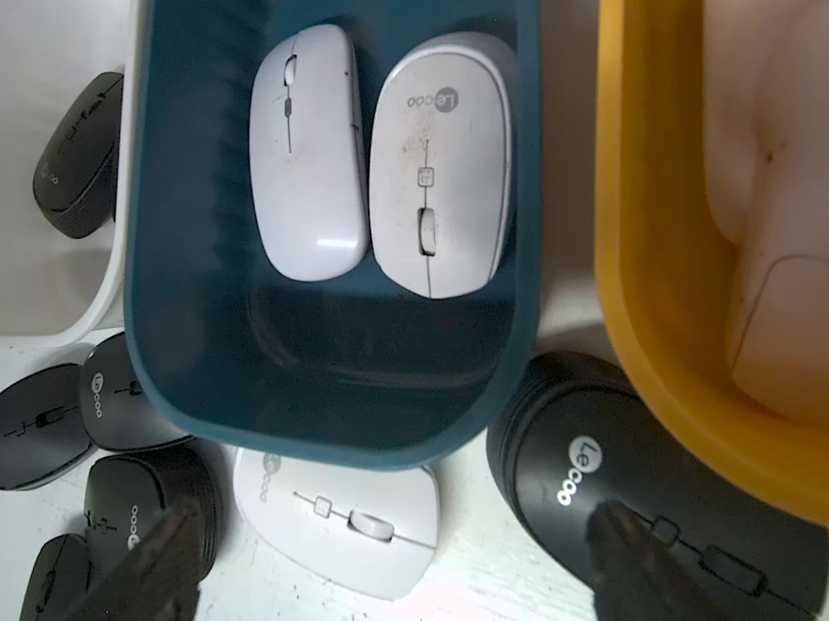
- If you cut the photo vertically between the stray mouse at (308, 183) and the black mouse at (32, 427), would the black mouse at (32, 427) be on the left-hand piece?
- Yes.
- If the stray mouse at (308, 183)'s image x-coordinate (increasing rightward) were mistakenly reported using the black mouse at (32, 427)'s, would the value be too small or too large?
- Too small.
